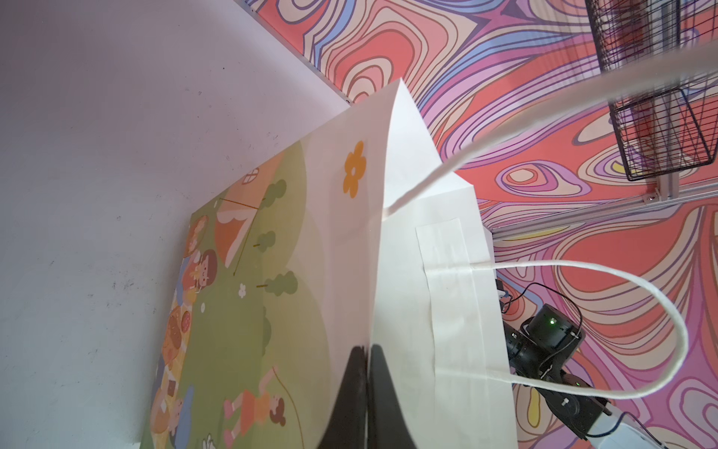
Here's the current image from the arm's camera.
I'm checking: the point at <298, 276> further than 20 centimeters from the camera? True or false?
false

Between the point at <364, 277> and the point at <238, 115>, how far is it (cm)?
36 centimeters

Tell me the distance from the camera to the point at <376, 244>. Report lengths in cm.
10 centimeters

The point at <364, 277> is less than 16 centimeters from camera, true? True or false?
true

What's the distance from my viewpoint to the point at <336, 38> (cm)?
47 centimeters

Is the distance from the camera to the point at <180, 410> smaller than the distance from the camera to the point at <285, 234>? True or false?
false

